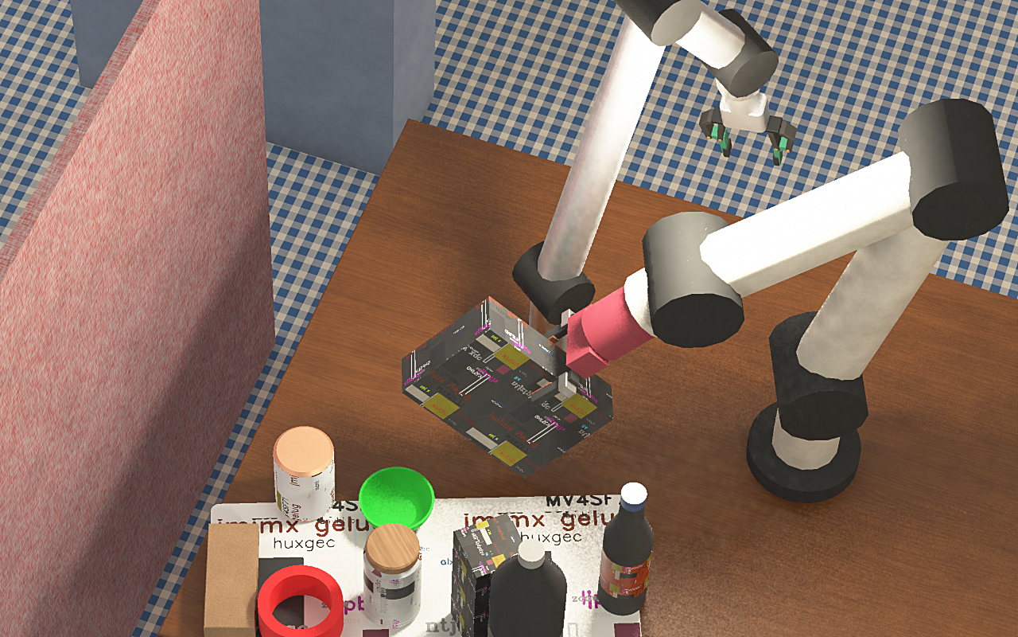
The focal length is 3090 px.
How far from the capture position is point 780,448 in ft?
12.685

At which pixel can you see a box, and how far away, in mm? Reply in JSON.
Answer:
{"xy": [231, 580], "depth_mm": 3752}

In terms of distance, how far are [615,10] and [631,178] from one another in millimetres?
362

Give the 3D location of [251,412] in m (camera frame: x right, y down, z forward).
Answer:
(-0.394, 0.144, 4.728)

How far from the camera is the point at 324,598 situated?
376.6 cm

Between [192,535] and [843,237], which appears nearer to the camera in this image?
[843,237]

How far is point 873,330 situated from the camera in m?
3.633

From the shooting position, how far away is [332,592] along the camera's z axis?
3.729 m

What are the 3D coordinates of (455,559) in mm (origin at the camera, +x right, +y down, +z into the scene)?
(-64, 285, 3658)

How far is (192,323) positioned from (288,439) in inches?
22.77

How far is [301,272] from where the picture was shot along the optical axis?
488.7 cm

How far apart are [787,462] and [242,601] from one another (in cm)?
70.4

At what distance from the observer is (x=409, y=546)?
3663 millimetres

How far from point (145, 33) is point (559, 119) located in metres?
1.450

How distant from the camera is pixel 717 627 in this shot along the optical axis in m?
3.776

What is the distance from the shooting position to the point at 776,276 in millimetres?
3534

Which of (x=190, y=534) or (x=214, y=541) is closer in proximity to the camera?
(x=214, y=541)

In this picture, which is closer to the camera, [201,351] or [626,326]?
[626,326]
